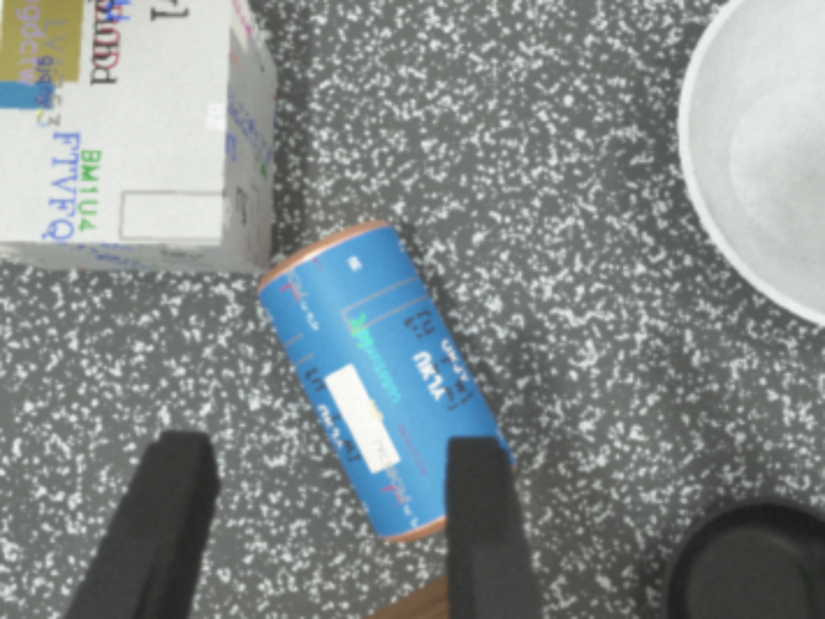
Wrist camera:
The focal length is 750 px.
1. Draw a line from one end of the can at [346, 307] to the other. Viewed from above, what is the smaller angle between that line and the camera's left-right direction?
62°
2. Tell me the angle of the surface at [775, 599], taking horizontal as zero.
0°
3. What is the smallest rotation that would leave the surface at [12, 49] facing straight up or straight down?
0°
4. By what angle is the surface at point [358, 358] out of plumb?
81°
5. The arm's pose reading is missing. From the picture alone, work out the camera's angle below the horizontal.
87°
